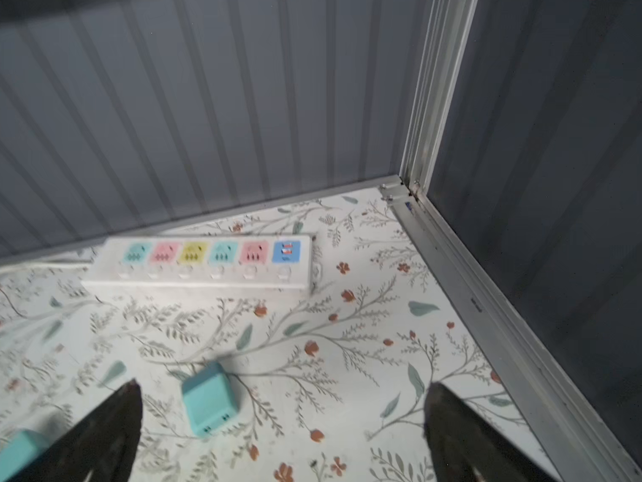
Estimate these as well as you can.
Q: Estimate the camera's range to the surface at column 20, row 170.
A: around 34.8 centimetres
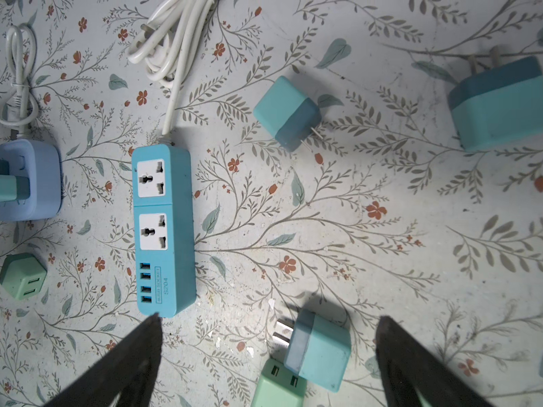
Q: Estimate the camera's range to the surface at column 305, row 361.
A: around 18.6 centimetres
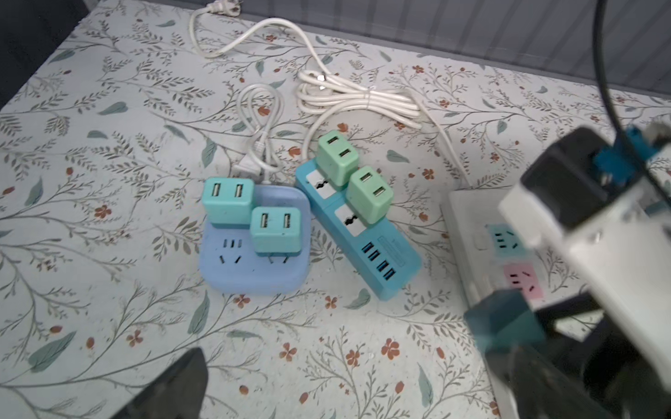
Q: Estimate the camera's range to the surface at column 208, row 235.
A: around 29.3 centimetres
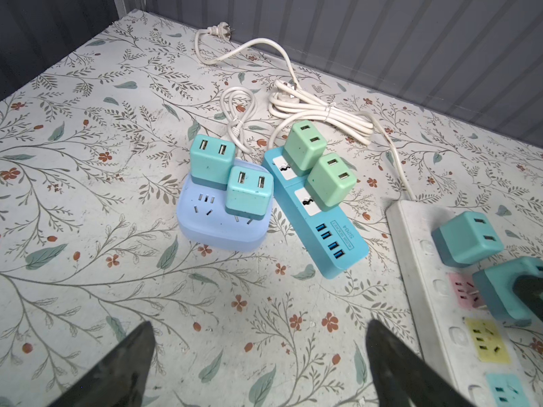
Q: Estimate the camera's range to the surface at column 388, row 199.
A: around 33.6 centimetres
